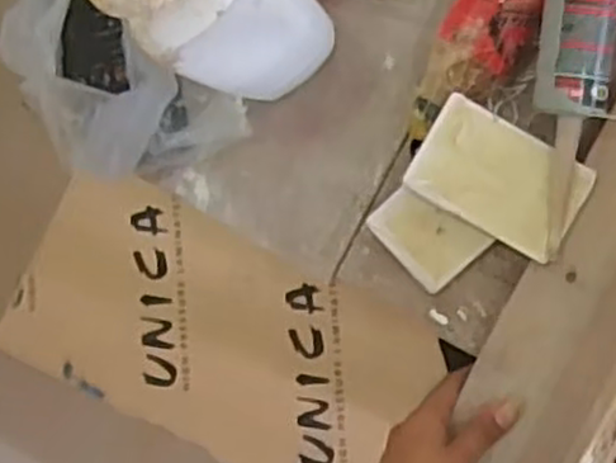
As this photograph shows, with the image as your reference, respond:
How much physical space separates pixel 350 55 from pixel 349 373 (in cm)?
89.5

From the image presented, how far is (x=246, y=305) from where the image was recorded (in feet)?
5.016

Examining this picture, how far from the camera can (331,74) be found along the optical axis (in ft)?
2.278

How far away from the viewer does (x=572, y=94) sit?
57.9 centimetres

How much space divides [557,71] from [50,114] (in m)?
0.381

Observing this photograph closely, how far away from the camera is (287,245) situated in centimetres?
71.9

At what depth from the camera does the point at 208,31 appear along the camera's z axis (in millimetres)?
538

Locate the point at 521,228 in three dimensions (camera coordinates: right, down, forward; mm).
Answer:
(153, -1, 624)

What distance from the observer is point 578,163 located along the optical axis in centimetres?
61.4

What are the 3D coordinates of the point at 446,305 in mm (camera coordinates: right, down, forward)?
(106, 56, 673)

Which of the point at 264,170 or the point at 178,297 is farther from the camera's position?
the point at 178,297

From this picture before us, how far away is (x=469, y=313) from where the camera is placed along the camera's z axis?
67.0cm

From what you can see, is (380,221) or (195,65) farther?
(380,221)

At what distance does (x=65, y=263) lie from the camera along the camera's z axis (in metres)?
1.595

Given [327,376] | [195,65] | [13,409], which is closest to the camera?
[195,65]

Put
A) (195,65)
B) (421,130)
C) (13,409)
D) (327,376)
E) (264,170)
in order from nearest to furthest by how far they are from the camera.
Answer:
(195,65) < (421,130) < (264,170) < (327,376) < (13,409)

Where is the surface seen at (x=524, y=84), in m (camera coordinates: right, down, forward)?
(0.163, -0.112, 0.652)

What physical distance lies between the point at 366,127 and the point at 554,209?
169 mm

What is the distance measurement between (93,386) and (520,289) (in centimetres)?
110.9

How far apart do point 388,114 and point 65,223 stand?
1.027 metres

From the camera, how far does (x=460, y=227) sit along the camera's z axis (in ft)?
2.172

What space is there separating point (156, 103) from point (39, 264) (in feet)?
3.285

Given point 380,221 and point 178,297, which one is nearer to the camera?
point 380,221
